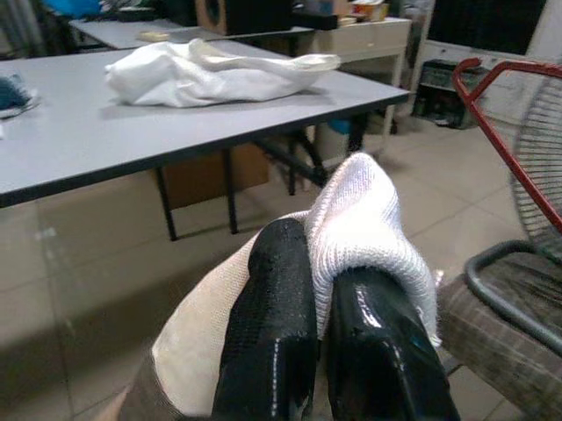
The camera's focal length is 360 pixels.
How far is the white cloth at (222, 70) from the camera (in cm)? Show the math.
Actual size ~ 37.2 cm
Edge pixels: (106, 80), (339, 61)
Size in the image = sqrt((339 - 106)**2 + (80 - 61)**2) = 234 px
Distance from the camera = focal length * actual size / size in the image = 360 * 37.2 / 234 = 57.2 cm
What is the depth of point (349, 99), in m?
0.62
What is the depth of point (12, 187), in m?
0.37
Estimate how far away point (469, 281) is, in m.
0.61
